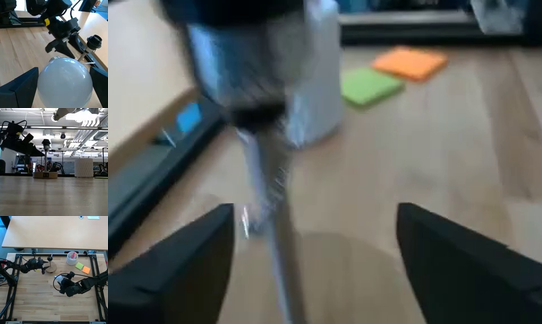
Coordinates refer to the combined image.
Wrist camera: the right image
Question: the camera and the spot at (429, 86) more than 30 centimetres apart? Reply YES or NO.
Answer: YES

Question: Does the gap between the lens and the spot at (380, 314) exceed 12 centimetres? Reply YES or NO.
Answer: YES

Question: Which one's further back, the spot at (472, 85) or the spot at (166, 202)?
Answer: spot at (472, 85)

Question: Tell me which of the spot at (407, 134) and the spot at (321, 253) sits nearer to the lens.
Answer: spot at (321, 253)

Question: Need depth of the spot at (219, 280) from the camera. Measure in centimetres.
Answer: 8.7

